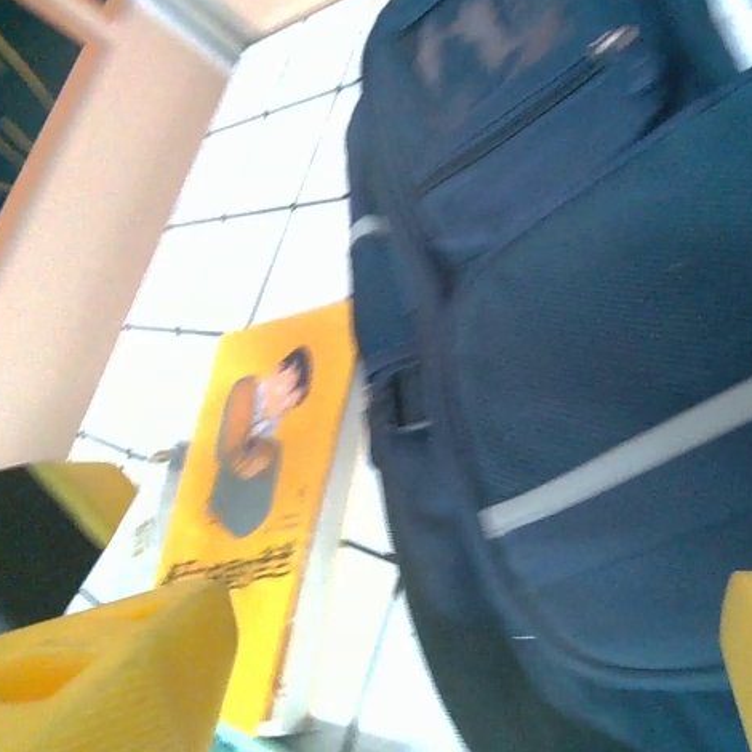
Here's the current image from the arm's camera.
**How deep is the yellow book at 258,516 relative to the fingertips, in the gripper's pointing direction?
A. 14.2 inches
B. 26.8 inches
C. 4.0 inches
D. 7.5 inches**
D

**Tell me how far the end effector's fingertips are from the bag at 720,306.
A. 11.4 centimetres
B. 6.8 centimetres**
A

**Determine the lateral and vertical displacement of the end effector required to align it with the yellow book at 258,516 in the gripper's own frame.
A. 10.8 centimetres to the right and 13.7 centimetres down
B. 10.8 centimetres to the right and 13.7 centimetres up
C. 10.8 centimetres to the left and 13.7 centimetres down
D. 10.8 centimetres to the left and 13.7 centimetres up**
C

